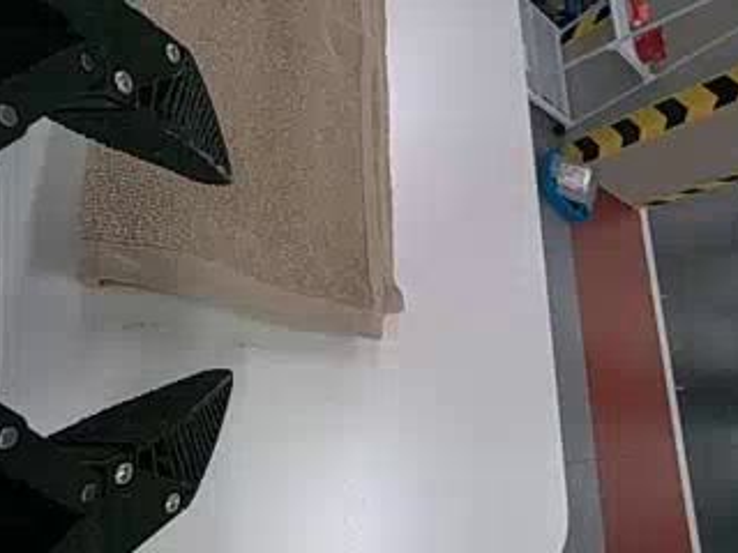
Measured from the camera, the point at (x=351, y=233) is 0.30 metres away.
Measured from the camera, the point at (x=736, y=487) is 2.83 metres away.
Measured from the camera, the point at (x=605, y=104) is 2.08 metres away.
Measured from the camera, the point at (x=40, y=208) is 0.21 metres away.
Measured from the camera, the point at (x=623, y=157) is 2.21 metres away.
